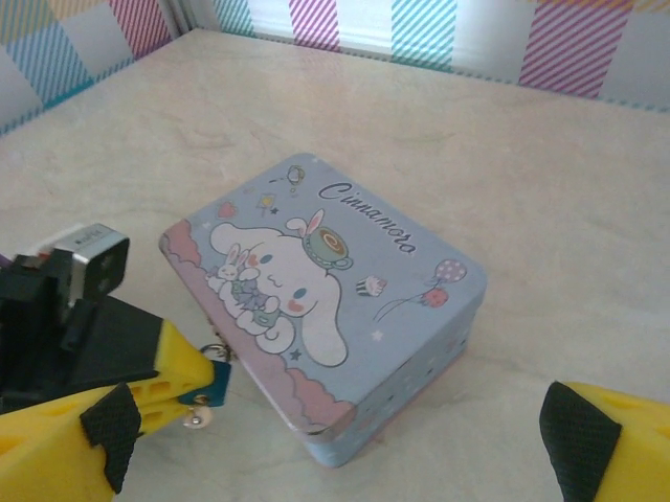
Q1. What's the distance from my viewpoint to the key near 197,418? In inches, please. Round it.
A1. Around 9 in.

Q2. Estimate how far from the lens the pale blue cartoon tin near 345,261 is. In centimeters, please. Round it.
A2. 24 cm or so.

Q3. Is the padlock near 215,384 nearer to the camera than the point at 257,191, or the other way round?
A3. The padlock near 215,384 is closest.

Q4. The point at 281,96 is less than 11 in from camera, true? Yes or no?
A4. no

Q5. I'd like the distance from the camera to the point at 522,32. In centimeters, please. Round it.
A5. About 46 cm.

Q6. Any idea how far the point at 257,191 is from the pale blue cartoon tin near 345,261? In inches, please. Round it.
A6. Straight line: 4 in.

